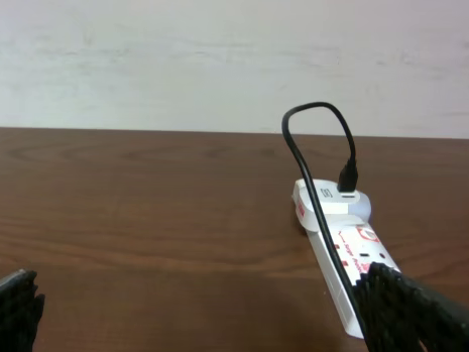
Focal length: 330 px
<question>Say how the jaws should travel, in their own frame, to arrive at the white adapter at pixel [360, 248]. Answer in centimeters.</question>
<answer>It's 16.1 centimeters right, 11.7 centimeters down and 18.5 centimeters forward.</answer>
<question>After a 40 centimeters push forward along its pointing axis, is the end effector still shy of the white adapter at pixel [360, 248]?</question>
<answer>no</answer>
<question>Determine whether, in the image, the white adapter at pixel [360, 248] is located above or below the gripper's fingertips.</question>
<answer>In the image, the white adapter at pixel [360, 248] is above the gripper's fingertips.</answer>
